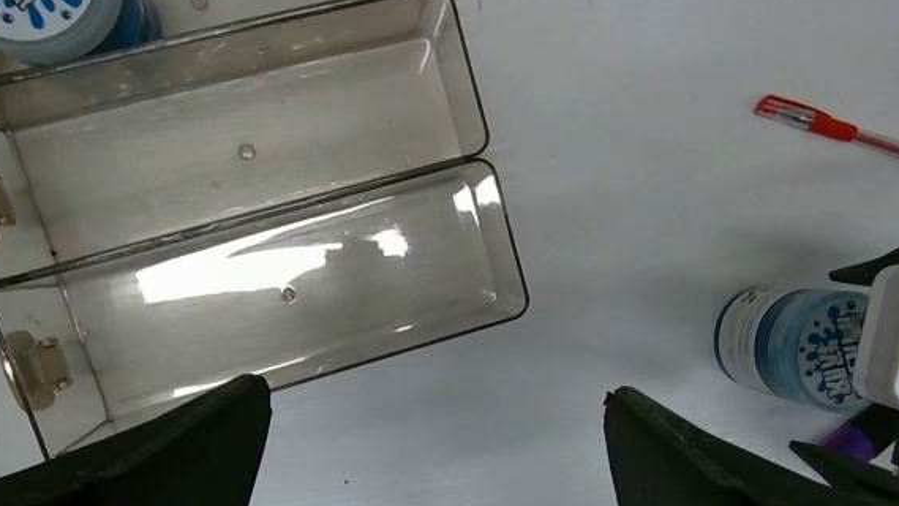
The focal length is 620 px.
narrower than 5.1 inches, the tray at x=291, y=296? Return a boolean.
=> true
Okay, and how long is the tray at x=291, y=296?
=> 25.0 centimetres
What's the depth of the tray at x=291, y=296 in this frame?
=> 33.4 centimetres
